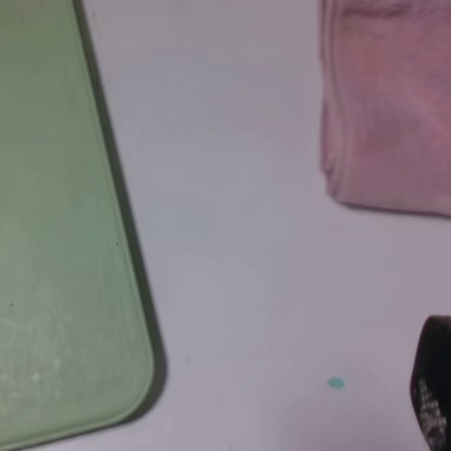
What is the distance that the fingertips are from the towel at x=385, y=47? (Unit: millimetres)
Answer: 332 millimeters
